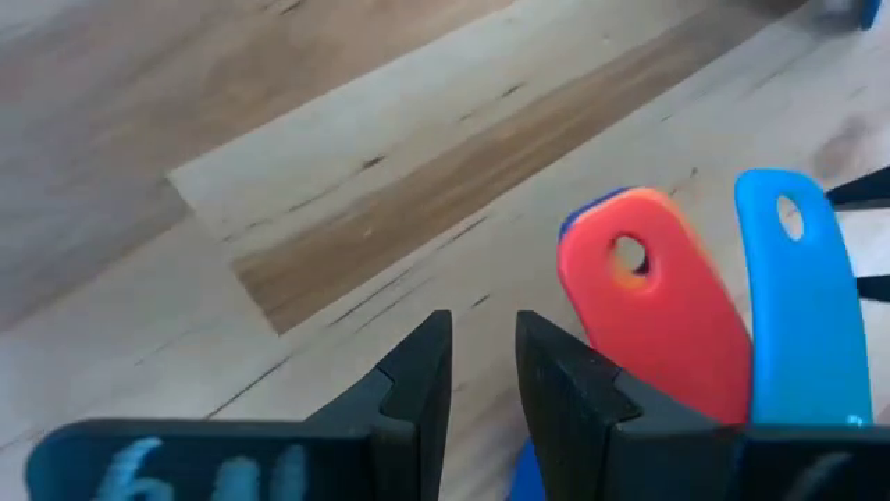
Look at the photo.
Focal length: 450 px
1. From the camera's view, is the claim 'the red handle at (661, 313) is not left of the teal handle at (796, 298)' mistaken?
yes
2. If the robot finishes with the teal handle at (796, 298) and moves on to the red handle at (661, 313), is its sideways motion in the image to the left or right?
left
